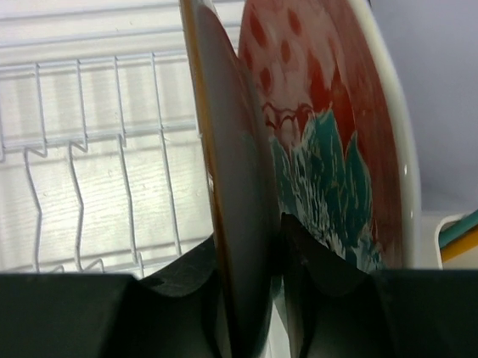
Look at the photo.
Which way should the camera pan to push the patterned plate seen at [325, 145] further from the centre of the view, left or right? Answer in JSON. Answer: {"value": "left"}
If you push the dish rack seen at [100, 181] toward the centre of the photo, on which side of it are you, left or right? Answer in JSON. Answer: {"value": "left"}
